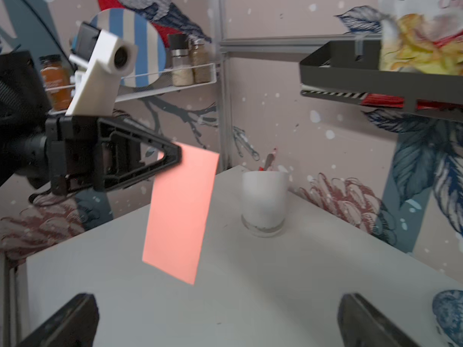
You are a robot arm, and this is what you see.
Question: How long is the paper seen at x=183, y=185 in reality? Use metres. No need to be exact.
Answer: 0.11

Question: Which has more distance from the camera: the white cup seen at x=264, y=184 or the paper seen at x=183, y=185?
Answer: white cup

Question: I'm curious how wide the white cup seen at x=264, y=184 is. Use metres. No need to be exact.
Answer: 0.11

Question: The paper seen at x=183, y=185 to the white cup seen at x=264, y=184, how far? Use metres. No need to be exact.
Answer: 0.37

